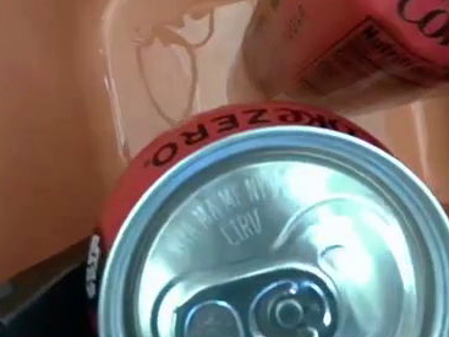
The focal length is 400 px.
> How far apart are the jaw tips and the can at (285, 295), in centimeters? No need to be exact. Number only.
4
